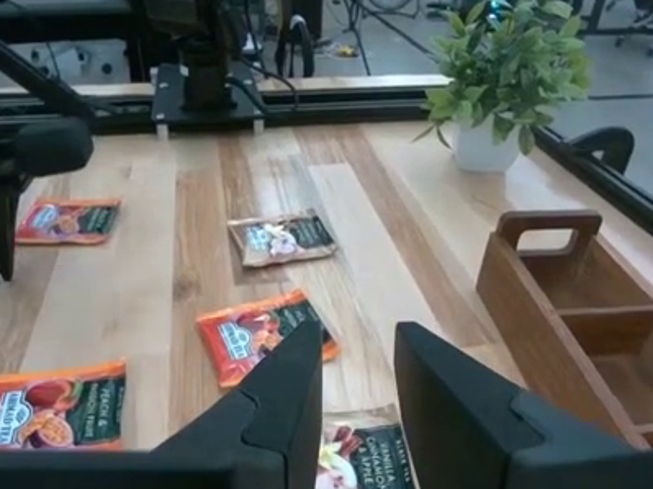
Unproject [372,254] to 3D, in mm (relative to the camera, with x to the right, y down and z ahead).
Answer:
(36, 8, 422)

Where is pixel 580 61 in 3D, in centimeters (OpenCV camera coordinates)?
(22.8, -16.5, 48.6)

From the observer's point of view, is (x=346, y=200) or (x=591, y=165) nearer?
(x=346, y=200)

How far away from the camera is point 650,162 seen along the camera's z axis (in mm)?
2587

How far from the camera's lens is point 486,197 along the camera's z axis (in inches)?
20.18

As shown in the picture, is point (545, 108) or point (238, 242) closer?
point (238, 242)

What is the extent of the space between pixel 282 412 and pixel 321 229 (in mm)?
376

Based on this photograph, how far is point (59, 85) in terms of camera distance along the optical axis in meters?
0.556

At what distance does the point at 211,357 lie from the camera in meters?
0.322

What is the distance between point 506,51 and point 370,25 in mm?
4232

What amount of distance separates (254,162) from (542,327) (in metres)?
0.340

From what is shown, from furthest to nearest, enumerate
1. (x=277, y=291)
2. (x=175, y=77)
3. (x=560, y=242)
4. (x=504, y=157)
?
1. (x=175, y=77)
2. (x=504, y=157)
3. (x=560, y=242)
4. (x=277, y=291)

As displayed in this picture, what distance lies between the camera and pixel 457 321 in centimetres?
36.4

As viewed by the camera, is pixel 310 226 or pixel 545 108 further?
pixel 545 108

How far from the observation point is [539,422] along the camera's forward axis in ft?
0.215

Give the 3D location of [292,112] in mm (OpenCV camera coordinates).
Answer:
(-41, -156, 627)

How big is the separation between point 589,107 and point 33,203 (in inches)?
132.67

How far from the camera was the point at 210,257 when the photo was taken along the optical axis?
16.00 inches

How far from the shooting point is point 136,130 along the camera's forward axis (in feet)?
1.944

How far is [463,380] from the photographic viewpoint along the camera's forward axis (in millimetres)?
78

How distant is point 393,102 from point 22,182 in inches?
18.02

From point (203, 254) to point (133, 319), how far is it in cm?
8.3

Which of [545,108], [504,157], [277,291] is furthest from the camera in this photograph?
[504,157]
